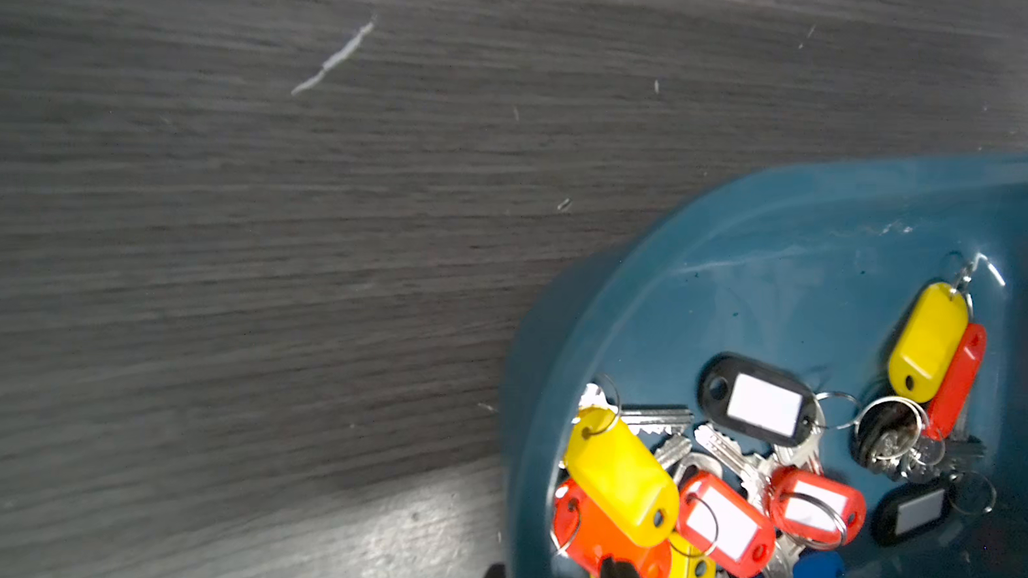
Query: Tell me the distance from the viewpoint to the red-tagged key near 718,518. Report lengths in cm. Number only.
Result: 12.9
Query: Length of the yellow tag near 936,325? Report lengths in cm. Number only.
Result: 4.1
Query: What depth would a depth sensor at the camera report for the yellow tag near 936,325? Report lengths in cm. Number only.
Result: 15.7
